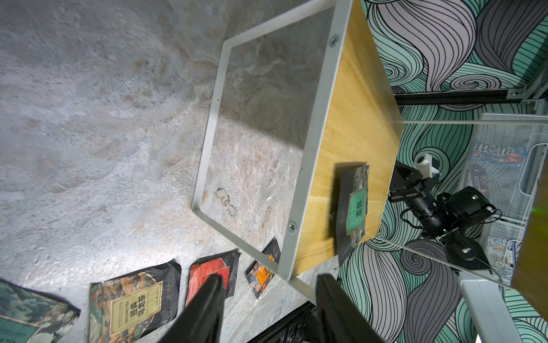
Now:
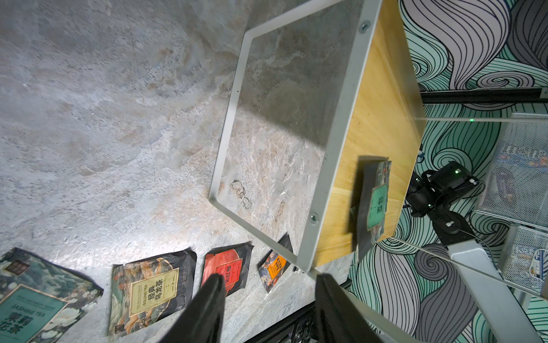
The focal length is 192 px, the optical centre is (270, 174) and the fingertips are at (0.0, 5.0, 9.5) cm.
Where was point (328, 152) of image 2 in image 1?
[304, 162]
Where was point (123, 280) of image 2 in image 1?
[102, 298]
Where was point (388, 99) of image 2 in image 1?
[362, 108]
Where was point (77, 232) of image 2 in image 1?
[49, 252]
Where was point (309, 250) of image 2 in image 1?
[289, 258]
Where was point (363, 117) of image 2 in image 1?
[337, 126]
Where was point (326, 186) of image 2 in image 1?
[303, 196]
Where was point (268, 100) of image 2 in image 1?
[250, 107]
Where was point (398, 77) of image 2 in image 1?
[371, 86]
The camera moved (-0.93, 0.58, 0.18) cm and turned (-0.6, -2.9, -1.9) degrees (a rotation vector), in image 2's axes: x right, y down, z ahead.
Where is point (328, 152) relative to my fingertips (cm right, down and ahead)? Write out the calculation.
Same point in image 1: (304, 162)
Lens distortion: small
Corrected for the turn = (304, 162) rotated by (0.6, 2.9, 1.9) degrees = (315, 161)
Parallax in x = 315 − 328 = -13 px
Pixels from centre = 315 − 270 = 45 px
Depth = (focal length × move right − pixels from centre × move ahead) ÷ parallax = (192 × (-0.93) − 45 × 0.18) ÷ (-13) = (-178.56 − 8.1) ÷ (-13) = -186.66 ÷ (-13) = 14.4 cm
Right of the camera ≈ 4.4 cm
Down from the camera ≈ -1.5 cm
From the fingertips = (right, down, depth) − fingertips = (4.4, -1.5, 14.4) − (0.0, 5.0, 9.5) = (4.4, -6.5, 4.9) cm
Would closing now pinch that exact spot? no
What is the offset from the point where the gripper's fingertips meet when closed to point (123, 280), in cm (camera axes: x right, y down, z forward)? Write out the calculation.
Same point in image 1: (102, 298)
Lens distortion: small
Corrected for the turn = (102, 298) rotated by (0.6, 2.9, 1.9) degrees = (116, 285)
Parallax in x = 116 − 123 = -7 px, too small to triangulate
Estimated depth ≈ 20.2 cm
Right of the camera ≈ -15.5 cm
Down from the camera ≈ 10.4 cm
From the fingertips = (right, down, depth) − fingertips = (-15.5, 10.4, 20.2) − (0.0, 5.0, 9.5) = (-15.5, 5.4, 10.7) cm
Would closing now pinch that exact spot? no
